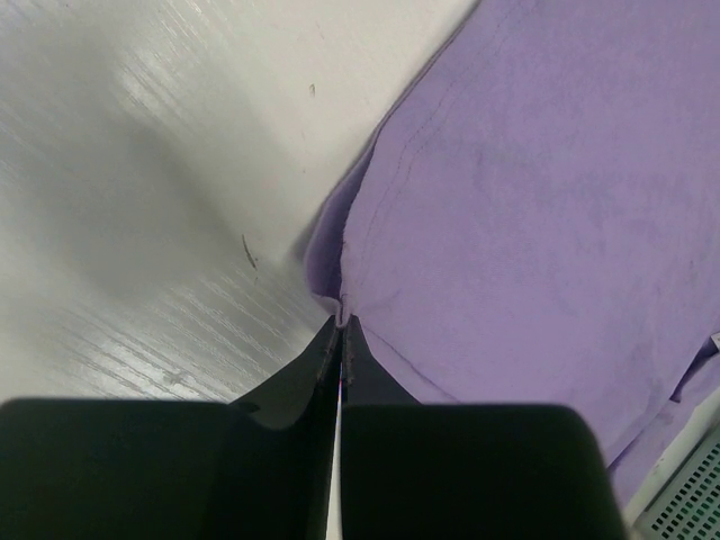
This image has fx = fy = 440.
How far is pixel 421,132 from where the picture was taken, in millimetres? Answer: 169
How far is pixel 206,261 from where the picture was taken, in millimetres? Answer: 144
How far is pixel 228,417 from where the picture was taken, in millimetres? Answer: 35
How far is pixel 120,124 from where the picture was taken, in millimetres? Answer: 117
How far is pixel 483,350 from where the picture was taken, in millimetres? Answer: 243
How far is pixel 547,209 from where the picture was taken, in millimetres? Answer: 227
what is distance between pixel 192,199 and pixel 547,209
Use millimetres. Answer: 174
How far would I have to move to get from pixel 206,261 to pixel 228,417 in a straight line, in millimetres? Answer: 117
